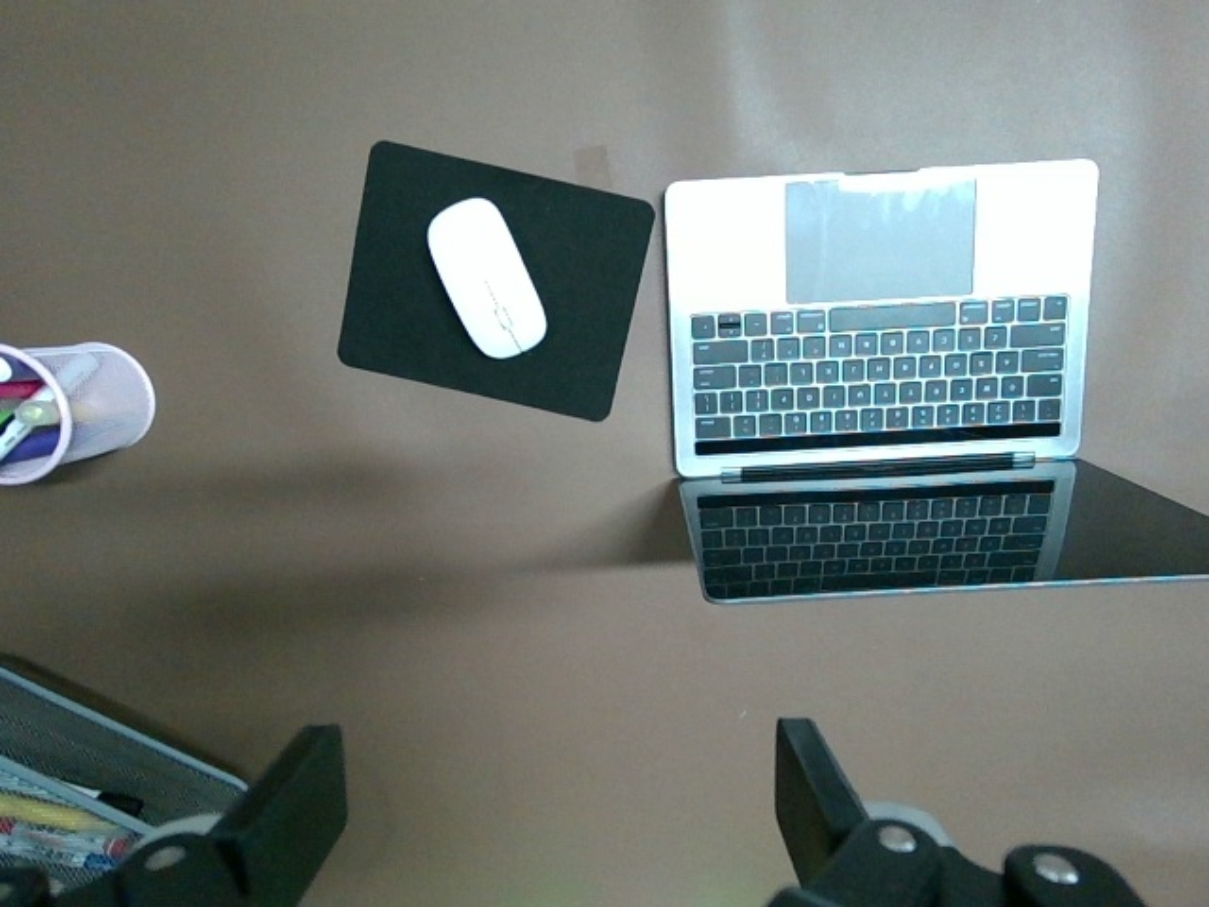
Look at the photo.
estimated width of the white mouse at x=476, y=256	2 in
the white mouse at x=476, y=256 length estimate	4 in
